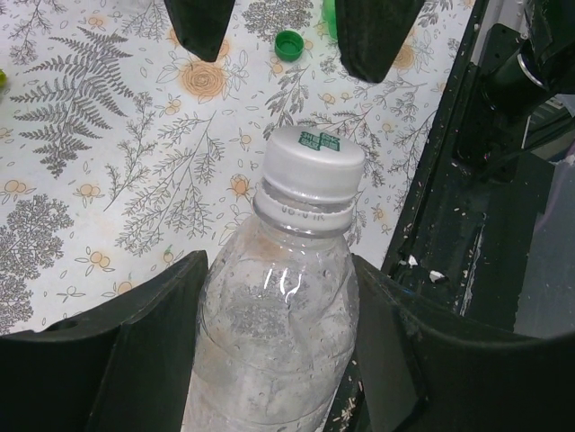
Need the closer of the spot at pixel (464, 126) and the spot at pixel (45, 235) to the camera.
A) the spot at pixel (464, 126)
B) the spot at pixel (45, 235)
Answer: B
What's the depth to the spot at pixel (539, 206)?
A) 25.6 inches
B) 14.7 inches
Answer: B
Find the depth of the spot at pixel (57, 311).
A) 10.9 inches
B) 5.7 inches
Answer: A
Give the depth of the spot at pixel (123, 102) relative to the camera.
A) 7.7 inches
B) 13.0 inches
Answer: B
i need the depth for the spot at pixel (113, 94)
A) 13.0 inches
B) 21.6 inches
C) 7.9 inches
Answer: A
